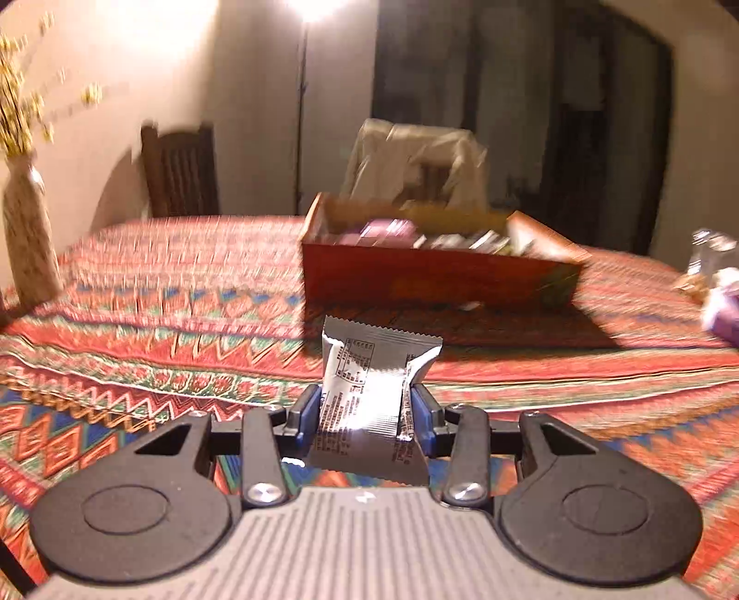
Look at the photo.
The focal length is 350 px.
Is distance camera to the spot at pixel (493, 27) smaller than 70 cm? (Y/N) -> N
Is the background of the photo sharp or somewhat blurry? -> Somewhat blurry
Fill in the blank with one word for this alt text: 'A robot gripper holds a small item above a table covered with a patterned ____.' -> Tablecloth
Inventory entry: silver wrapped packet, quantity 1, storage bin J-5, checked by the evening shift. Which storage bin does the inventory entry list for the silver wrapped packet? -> Bin J-5
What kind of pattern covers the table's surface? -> It has colourful stripes filled with zigzag and geometric shapes.
Compute the norm of the vector from the red cardboard box at (434, 273) to the point at (370, 393). Use centimeters. Answer in a sentence. -> The straight-line distance between the red cardboard box at (434, 273) and the point at (370, 393) is 21.6 cm.
